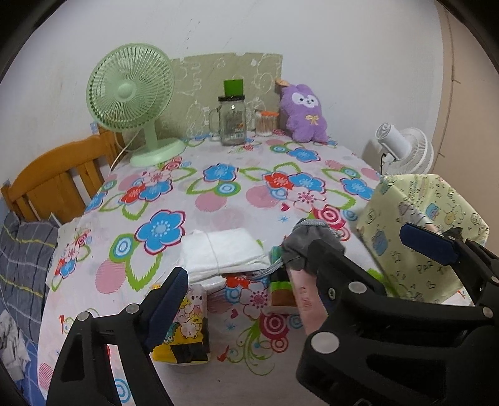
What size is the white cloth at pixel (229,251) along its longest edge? 85 mm
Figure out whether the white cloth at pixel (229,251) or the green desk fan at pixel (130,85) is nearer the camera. The white cloth
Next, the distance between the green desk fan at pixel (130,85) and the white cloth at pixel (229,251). 390 mm
